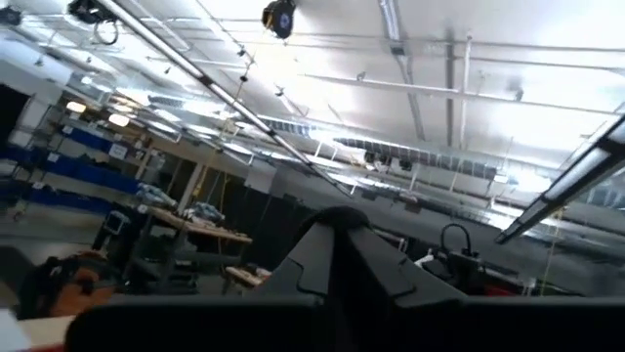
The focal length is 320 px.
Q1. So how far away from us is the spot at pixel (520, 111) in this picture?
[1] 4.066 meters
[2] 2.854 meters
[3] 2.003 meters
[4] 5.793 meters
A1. 2

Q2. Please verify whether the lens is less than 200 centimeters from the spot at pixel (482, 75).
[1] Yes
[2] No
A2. 2

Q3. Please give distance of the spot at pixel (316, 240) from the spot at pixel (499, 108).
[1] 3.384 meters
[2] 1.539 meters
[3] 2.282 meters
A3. 1

